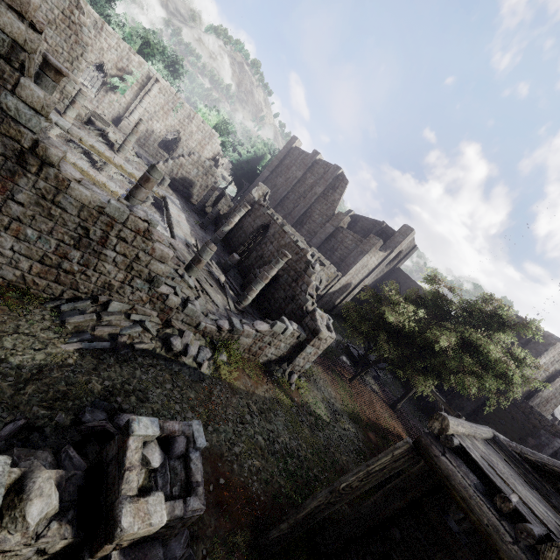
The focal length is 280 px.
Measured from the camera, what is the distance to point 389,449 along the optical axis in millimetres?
6168

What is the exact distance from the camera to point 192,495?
432 centimetres

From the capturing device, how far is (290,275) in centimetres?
1703

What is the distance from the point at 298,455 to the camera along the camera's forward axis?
10.3 meters

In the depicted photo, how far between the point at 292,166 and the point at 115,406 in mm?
36783

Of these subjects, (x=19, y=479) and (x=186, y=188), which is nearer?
(x=19, y=479)

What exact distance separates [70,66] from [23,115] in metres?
19.9

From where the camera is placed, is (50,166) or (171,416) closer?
(50,166)

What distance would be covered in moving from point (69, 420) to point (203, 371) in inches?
175

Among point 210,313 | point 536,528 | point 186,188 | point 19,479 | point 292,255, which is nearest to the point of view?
point 19,479

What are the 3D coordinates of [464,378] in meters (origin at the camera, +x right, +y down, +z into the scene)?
(10.75, 5.75, 16.34)

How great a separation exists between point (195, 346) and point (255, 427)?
3.57 meters

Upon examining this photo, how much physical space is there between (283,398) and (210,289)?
6.21 meters

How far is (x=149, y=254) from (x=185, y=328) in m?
3.25

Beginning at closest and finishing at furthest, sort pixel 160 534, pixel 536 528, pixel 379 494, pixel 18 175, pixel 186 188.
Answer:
pixel 160 534 → pixel 536 528 → pixel 18 175 → pixel 379 494 → pixel 186 188

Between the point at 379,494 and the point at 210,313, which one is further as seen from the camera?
the point at 210,313

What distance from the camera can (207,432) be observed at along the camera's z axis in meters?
8.26

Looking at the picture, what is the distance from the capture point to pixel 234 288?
55.2 feet

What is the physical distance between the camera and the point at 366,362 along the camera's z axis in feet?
82.7

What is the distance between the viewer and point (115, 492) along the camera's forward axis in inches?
150

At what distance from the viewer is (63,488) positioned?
3852mm

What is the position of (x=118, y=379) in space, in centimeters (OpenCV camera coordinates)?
(-437, 269, 759)

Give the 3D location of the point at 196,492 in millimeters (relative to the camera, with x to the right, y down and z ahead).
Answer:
(-1307, 3318, 4379)
